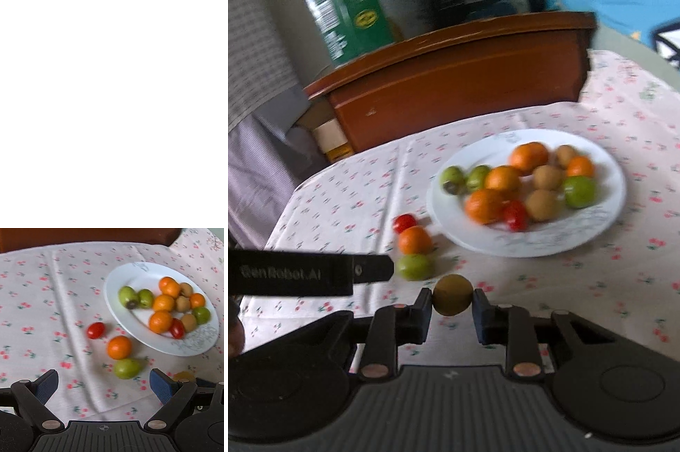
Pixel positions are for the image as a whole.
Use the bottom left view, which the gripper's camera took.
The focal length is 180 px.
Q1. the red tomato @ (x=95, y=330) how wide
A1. 25 millimetres

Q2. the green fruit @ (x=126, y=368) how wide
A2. 23 millimetres

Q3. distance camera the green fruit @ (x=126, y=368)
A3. 186 millimetres

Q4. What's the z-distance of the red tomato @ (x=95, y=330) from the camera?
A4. 217 millimetres

